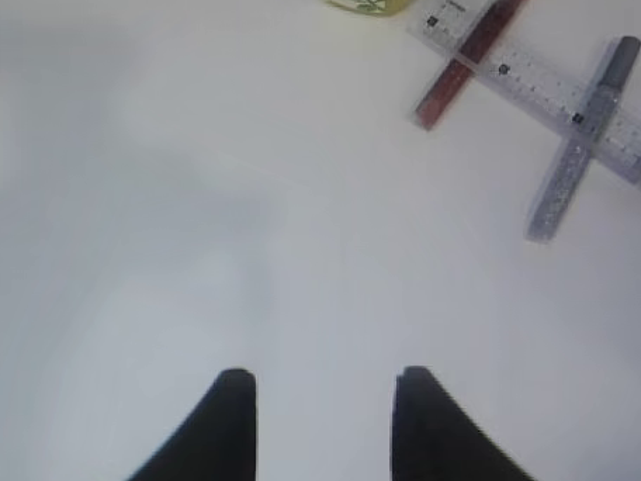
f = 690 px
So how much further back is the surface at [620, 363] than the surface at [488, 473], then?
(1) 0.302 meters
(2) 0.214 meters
(1)
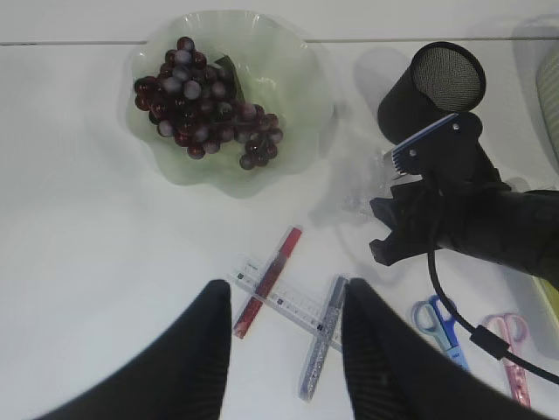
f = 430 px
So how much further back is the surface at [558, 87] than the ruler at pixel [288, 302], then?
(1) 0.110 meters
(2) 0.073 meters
(2)
